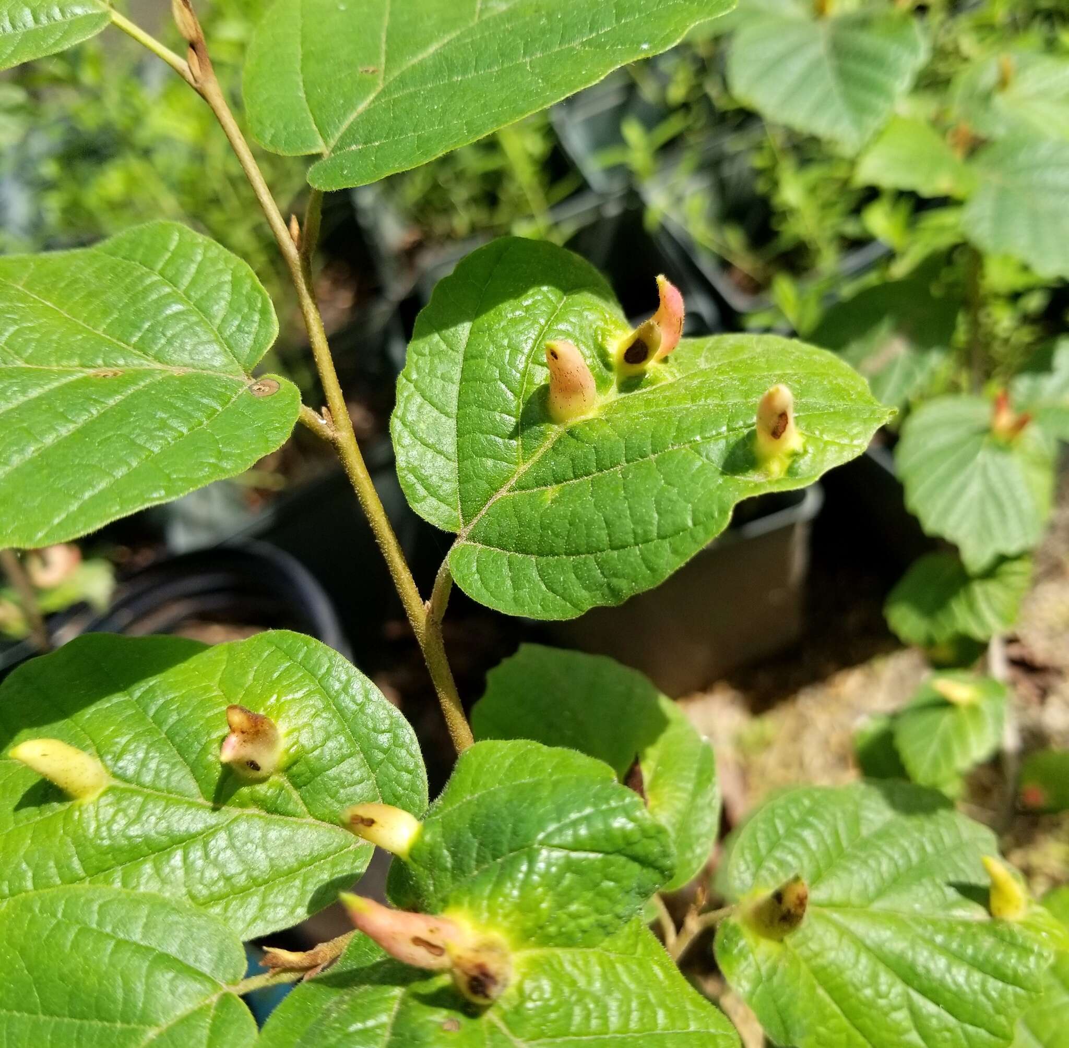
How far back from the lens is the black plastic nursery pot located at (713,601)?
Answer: 46.3 centimetres
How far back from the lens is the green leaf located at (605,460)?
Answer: 22.9 centimetres
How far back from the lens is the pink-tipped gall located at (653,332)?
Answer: 23.4 centimetres
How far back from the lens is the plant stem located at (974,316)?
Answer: 38.4 centimetres
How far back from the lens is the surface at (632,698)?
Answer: 29.6 centimetres
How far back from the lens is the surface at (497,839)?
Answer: 21.0 centimetres
